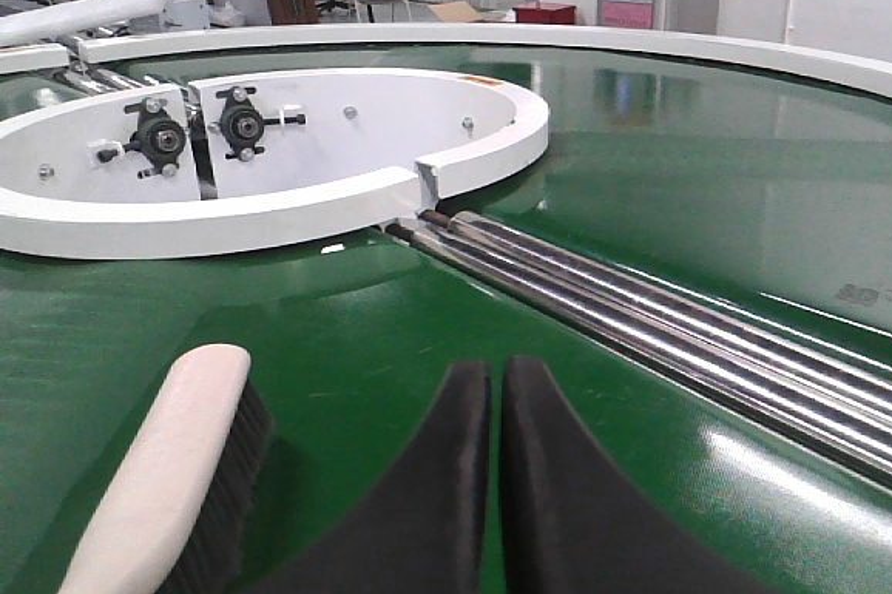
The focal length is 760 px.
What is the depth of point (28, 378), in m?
0.453
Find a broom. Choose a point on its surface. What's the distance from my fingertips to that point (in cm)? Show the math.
Where the fingertips would meet: at (495, 414), depth ≈ 12.0 cm
Broom: at (156, 483), depth ≈ 27.8 cm
Forward = object depth − fingertip depth = 27.8 − 12.0 = 15.8 cm
Right of the fingertips ≈ -12.2 cm
Down from the fingertips ≈ 6.4 cm
Straight-line distance = √(forward² + right² + down²) = √(15.8² + (-12.2)² + 6.4²) = 21.0 cm
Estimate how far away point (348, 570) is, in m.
0.070
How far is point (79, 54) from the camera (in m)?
1.441
